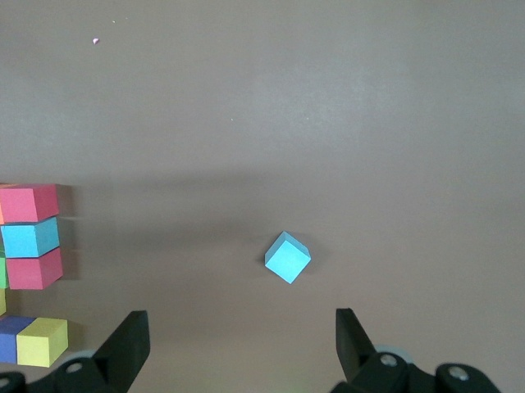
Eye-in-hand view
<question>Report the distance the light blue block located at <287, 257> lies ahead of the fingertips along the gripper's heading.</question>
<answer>15.3 in</answer>
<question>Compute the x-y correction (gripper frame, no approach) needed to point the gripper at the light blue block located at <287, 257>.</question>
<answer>right by 2.2 in, then down by 3.6 in</answer>
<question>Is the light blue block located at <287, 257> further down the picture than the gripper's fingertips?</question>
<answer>no</answer>
